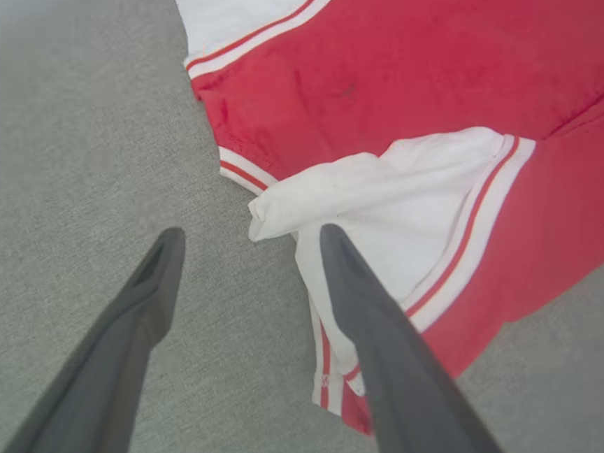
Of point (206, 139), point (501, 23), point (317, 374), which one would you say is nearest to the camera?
point (317, 374)

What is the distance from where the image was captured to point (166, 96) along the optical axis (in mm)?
226

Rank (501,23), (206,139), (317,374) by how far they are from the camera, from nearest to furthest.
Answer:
(317,374) < (206,139) < (501,23)

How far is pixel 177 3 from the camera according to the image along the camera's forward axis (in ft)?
0.818

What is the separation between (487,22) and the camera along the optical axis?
9.57 inches

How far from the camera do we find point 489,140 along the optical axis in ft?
0.667

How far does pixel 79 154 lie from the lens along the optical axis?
0.706 feet

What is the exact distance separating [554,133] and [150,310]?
26.0 cm

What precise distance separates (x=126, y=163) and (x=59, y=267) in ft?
0.253

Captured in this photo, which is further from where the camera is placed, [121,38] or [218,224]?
[121,38]

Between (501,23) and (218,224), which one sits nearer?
(218,224)

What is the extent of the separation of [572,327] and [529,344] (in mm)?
30

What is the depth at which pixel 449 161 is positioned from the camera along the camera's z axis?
0.661 ft

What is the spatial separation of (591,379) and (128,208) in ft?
0.970

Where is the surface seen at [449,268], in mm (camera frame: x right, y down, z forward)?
(80, 22, 193)

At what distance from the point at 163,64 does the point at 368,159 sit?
0.162 m

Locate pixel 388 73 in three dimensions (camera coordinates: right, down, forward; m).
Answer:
(0.059, -0.104, 0.232)

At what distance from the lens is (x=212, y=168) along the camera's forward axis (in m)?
0.214

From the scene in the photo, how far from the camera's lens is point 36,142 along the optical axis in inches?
8.57

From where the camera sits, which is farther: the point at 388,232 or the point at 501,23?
the point at 501,23

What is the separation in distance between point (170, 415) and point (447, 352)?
153mm

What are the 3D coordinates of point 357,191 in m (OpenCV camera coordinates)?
(0.030, -0.019, 0.188)

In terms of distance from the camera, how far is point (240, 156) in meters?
0.198
